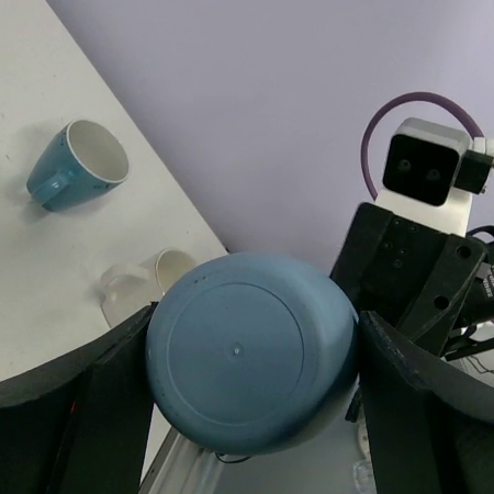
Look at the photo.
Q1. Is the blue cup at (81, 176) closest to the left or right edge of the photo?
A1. left

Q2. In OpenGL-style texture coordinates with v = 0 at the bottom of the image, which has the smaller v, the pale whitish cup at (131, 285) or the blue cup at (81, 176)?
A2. the pale whitish cup

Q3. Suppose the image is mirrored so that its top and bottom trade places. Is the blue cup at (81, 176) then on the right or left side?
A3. left

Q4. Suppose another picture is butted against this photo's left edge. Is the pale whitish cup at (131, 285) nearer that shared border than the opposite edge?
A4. yes

